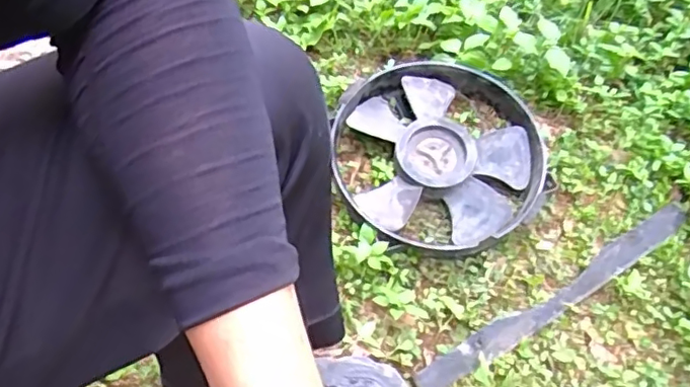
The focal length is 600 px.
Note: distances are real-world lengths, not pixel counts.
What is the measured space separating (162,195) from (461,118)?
693 mm

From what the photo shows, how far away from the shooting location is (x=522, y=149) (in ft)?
2.749

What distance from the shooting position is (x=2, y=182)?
315 millimetres

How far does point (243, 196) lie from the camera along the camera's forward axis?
0.263 m

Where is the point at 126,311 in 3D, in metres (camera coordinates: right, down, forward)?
(-0.137, 0.074, 0.378)

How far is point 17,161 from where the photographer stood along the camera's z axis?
31.4cm

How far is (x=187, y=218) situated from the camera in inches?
10.18

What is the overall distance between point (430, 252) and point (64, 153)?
551mm

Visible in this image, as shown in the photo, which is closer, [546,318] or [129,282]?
[129,282]

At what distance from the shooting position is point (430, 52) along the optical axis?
94.2 cm

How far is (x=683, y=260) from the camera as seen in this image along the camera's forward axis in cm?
80.0

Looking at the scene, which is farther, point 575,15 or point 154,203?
point 575,15

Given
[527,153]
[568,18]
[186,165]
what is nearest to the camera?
[186,165]

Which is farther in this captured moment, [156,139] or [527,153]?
[527,153]

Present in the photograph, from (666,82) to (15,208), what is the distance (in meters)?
0.877

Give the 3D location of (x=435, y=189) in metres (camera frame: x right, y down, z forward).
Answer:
(0.124, -0.005, 0.828)

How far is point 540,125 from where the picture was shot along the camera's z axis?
900mm

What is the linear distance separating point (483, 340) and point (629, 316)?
194 millimetres

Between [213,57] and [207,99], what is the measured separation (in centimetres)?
2.0

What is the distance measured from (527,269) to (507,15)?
39.1 cm

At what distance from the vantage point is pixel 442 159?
2.777 ft

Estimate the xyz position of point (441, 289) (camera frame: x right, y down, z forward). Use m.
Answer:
(0.126, 0.125, 0.790)

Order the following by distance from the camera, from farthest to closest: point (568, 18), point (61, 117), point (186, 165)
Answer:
point (568, 18), point (61, 117), point (186, 165)
